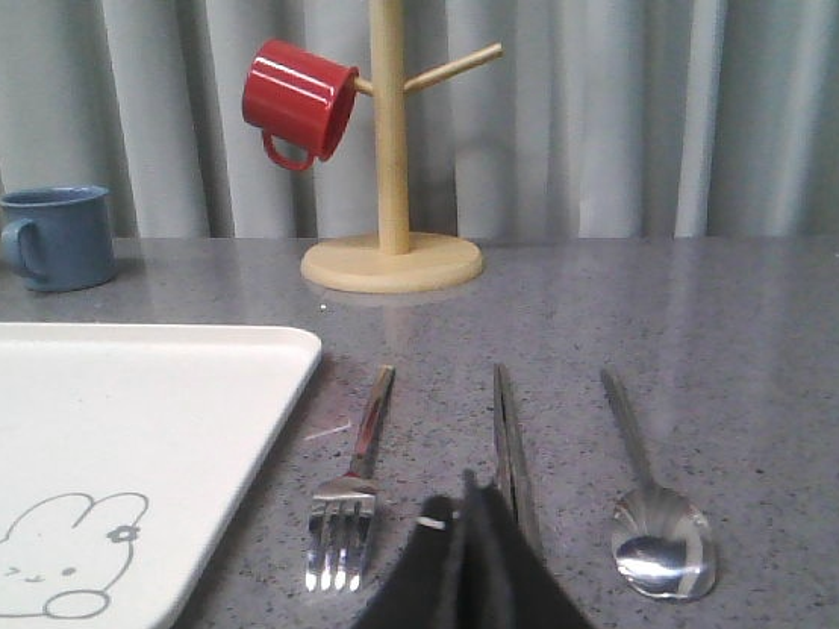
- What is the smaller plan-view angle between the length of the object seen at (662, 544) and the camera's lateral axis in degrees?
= 79
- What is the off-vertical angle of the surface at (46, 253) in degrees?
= 2
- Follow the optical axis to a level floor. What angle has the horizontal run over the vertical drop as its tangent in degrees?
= 70
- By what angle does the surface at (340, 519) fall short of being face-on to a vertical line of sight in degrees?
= 18
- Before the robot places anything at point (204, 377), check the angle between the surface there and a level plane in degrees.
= 0
